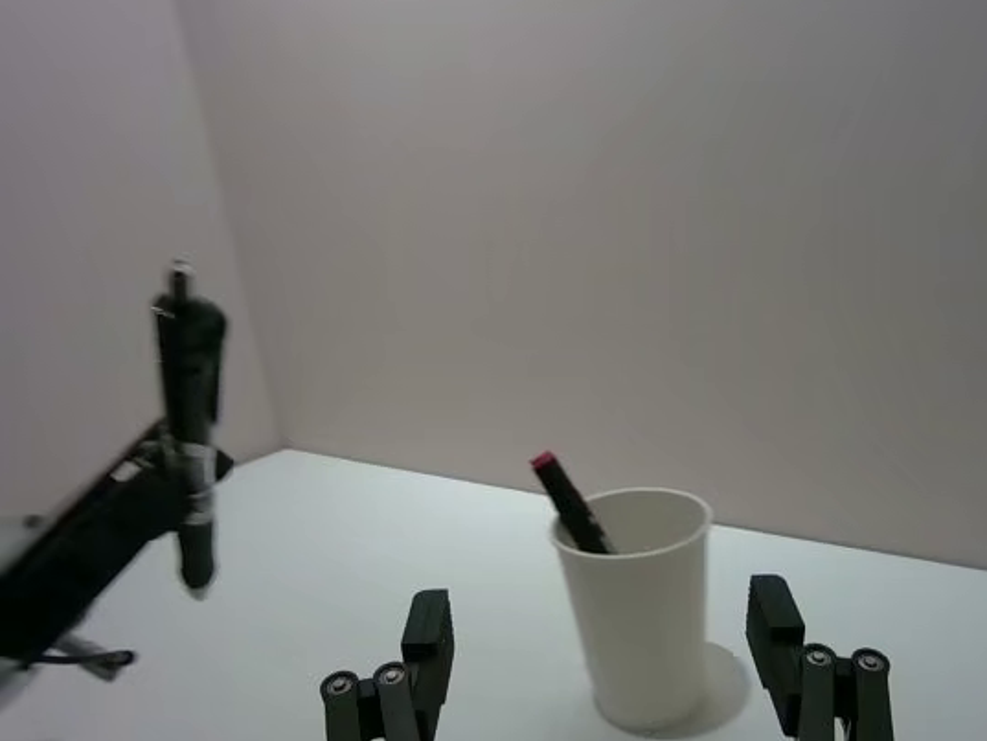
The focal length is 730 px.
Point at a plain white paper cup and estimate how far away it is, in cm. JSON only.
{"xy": [636, 598], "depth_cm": 36.0}
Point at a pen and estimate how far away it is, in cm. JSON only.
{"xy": [576, 515], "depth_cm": 39.3}
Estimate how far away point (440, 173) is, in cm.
67.2
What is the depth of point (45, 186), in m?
0.715
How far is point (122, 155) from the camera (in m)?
0.765
